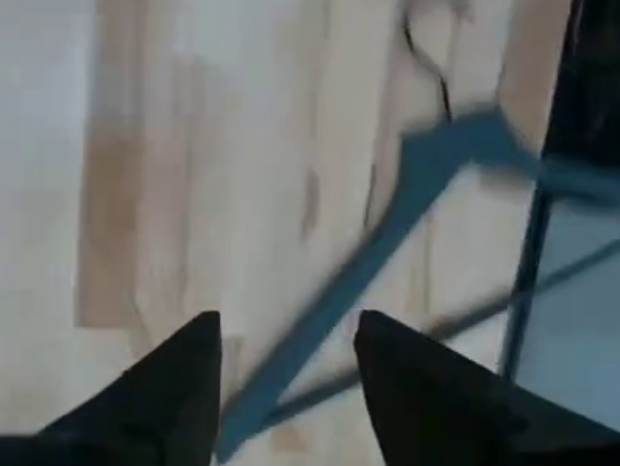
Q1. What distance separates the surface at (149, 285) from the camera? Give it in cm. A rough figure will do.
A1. ~29 cm

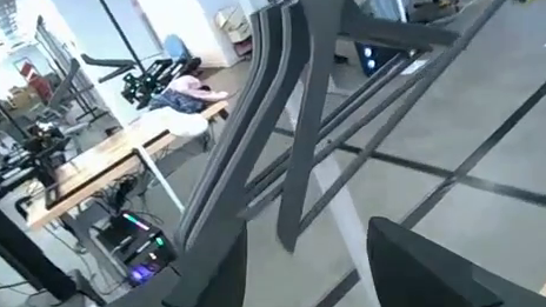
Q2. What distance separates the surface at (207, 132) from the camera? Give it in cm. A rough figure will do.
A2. ~243 cm

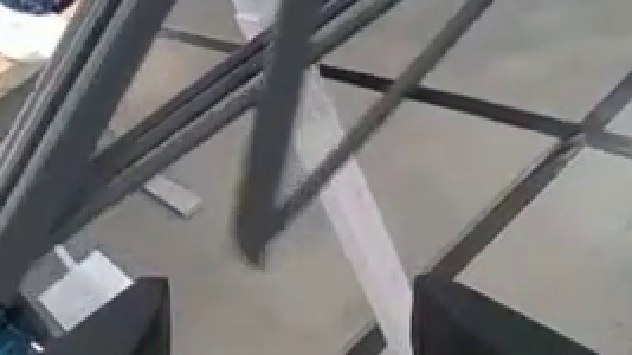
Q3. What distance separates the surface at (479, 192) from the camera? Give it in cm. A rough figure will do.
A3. ~219 cm

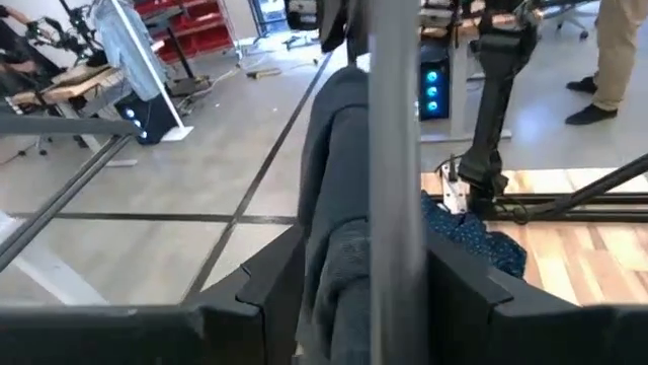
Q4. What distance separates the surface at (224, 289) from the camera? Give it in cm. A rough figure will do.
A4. ~6 cm

